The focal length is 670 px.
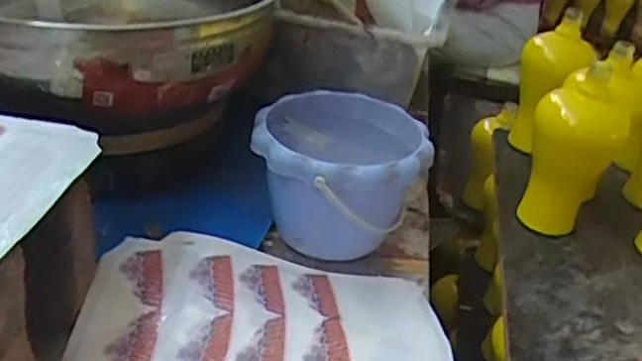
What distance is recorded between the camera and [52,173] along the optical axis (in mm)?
434

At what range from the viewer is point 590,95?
2.560 feet

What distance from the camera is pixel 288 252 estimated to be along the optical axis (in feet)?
2.008

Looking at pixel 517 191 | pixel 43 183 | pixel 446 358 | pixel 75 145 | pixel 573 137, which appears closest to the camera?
pixel 43 183

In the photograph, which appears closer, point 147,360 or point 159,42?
point 147,360

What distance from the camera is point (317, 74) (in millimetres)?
813

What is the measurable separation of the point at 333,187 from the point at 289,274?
0.306 feet

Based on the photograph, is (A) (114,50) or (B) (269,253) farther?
(B) (269,253)

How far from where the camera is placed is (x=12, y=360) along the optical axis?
415mm

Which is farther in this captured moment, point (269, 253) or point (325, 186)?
point (269, 253)

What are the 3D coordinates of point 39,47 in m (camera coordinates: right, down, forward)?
(-0.210, -0.099, 0.496)

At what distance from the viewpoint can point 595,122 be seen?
2.586 ft

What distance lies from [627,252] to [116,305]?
2.136 feet

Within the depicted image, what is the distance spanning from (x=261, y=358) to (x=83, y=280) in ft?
0.471

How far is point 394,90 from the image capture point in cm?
82.1

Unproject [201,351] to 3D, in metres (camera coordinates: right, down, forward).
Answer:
(-0.089, 0.127, 0.496)

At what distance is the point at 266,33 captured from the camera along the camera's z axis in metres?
0.605

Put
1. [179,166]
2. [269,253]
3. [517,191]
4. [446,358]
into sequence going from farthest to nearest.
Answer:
1. [517,191]
2. [179,166]
3. [269,253]
4. [446,358]

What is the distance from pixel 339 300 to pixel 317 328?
4.4 centimetres

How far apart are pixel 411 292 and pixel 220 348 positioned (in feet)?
0.582

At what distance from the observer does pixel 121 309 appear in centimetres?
51.8

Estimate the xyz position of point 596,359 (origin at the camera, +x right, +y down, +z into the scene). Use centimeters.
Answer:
(27.0, 17.5, 65.2)

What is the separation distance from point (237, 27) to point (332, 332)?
0.876ft
